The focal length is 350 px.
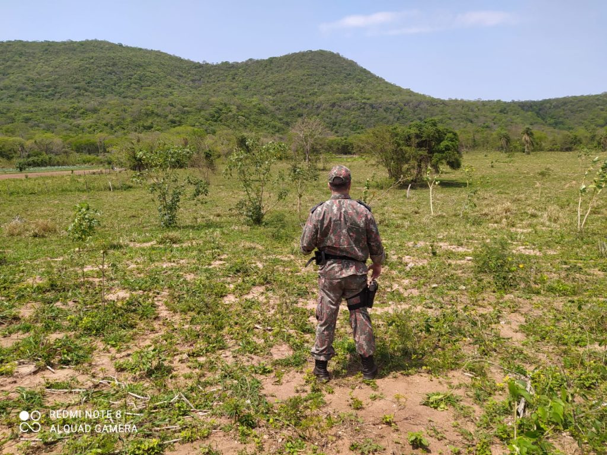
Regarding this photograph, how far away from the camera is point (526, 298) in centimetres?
602

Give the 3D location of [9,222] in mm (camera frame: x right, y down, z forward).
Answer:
(-11388, -195, 13695)

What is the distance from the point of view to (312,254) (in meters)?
9.75

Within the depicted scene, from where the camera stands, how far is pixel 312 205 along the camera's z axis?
17938mm

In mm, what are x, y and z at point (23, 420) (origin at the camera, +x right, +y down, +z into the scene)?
(-2540, 1750, 3203)

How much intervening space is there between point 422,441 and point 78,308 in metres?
5.26

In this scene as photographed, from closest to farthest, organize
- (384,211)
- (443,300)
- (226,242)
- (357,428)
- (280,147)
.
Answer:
(357,428), (443,300), (226,242), (280,147), (384,211)

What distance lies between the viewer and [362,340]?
151 inches

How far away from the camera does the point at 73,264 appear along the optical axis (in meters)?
7.87

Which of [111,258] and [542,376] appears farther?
[111,258]

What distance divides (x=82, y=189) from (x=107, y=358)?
25.0 metres

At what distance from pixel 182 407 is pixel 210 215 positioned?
12.5 meters

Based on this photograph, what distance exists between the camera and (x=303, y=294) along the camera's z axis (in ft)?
21.4

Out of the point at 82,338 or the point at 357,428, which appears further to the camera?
the point at 82,338

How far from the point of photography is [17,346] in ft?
14.6

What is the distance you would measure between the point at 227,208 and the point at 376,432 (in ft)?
50.8

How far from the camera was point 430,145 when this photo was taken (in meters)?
25.0

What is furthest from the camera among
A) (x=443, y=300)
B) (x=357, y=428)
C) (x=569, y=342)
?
(x=443, y=300)

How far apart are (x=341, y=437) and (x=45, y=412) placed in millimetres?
2764

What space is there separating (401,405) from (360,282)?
126 cm

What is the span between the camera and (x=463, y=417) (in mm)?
3291

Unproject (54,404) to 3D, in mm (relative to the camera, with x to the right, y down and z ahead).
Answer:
(-2428, 1728, 3449)

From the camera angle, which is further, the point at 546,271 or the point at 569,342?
the point at 546,271
